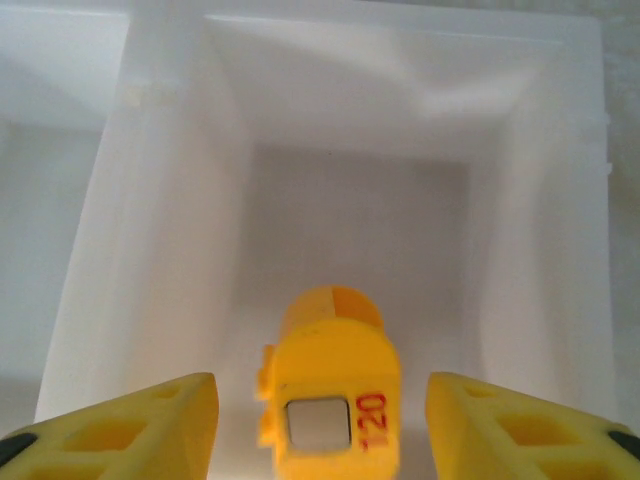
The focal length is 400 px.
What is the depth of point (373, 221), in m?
0.17
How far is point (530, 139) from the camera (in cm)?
12.2
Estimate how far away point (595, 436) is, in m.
0.06
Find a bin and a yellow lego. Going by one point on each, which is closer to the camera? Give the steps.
Bin: pixel (160, 231), depth ≈ 9.9 cm
Yellow lego: pixel (332, 345), depth ≈ 12.1 cm
Depths: 9.9 < 12.1
Answer: bin
